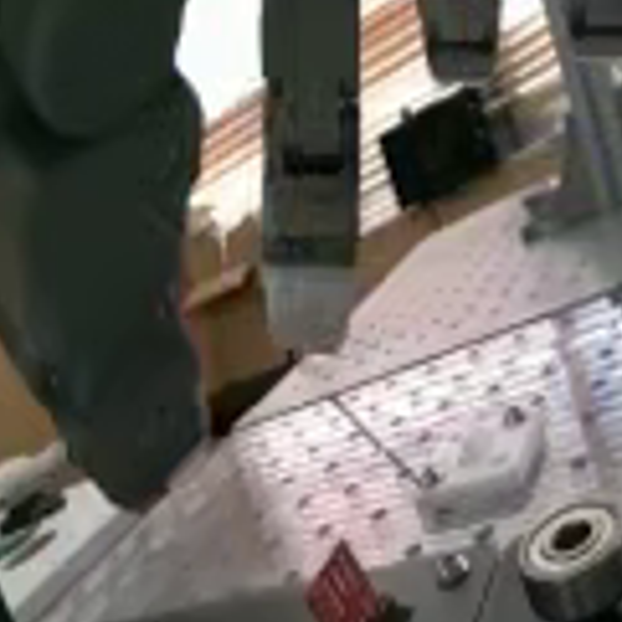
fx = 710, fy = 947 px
At what distance from the camera does the small red pcb board at [346, 604] appear? Give it in cm.
Answer: Its depth is about 17 cm.
does the camera sit more than 90 cm from the spot at [285, 429]
Answer: no
how much further is the spot at [228, 64] than the spot at [542, 100] from the cam
Give it in cm.
Answer: by 79 cm
How far into the scene is the spot at [305, 511], counting from the camera? Give it in cm.
Answer: Somewhere near 30 cm.
ok so the spot at [213, 321] and the spot at [542, 141], which one is further away from the camera in this shot
Answer: Looks like the spot at [213, 321].
What's the distance to the spot at [341, 429] from the camera position? Give it in cm.
Answer: Depth: 37 cm.
